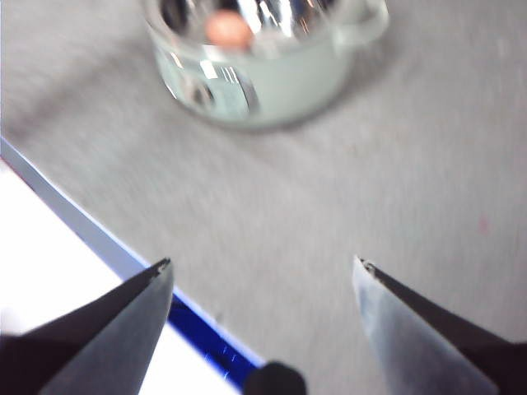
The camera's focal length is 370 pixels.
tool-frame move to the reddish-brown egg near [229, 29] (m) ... 0.048 to the left, then 0.097 up, then 0.374 forward
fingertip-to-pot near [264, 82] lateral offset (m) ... 0.006 to the left
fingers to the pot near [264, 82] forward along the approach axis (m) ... 0.286
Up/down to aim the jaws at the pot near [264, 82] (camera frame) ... up
